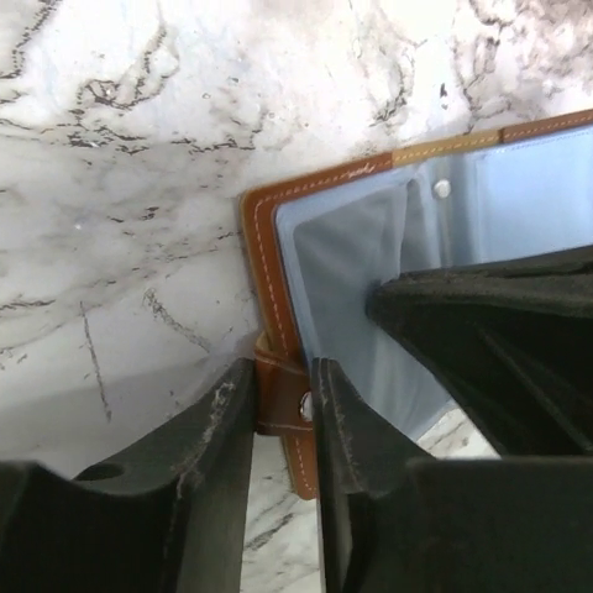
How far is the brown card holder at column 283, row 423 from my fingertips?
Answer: 2.2 centimetres
